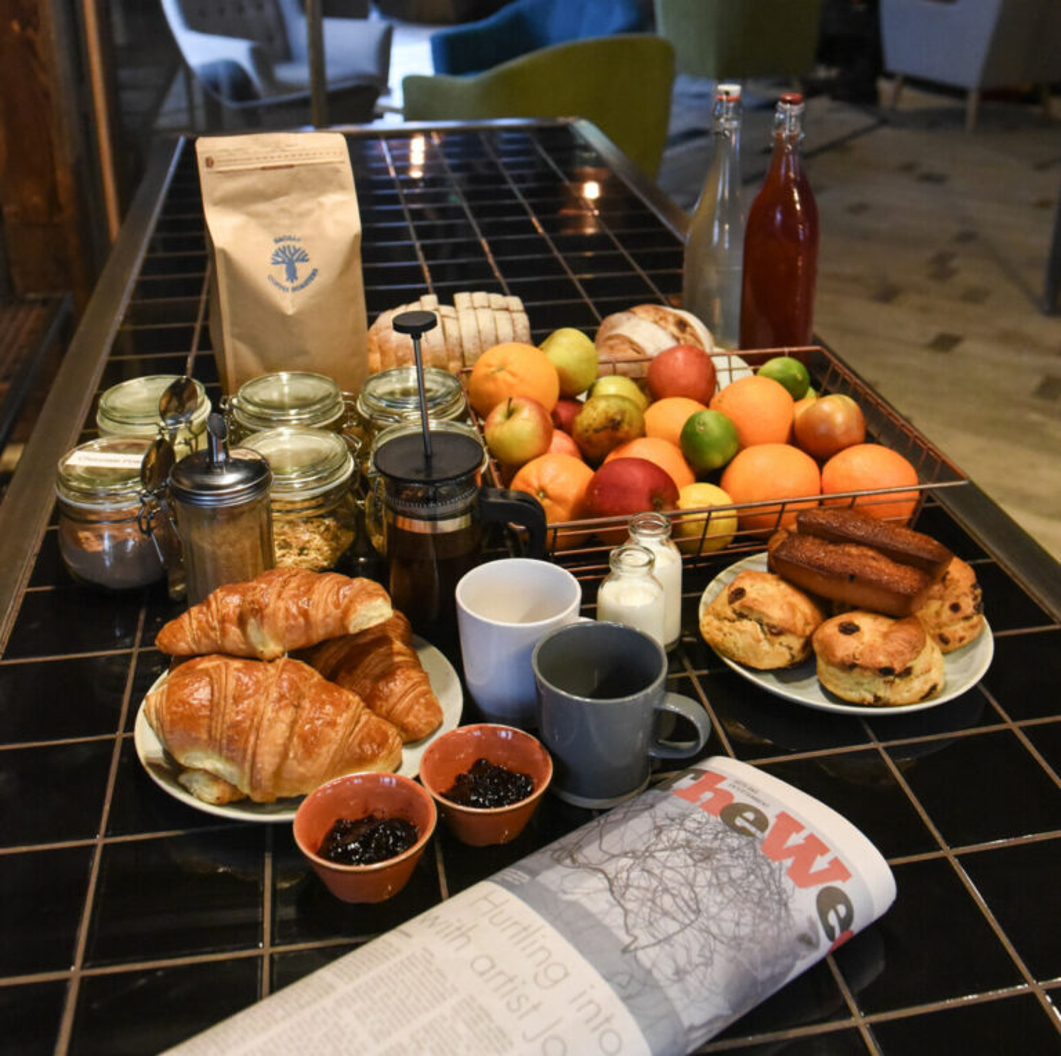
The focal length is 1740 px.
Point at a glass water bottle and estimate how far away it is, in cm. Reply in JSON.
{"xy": [717, 228], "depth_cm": 180.7}
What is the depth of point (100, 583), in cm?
136.7
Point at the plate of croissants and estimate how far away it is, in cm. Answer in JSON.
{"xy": [289, 693], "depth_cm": 115.3}
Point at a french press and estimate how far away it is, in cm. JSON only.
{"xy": [440, 510], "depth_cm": 126.6}
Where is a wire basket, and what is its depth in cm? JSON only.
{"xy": [717, 520], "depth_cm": 139.4}
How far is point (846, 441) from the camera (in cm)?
145.7
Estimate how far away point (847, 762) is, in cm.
122.0
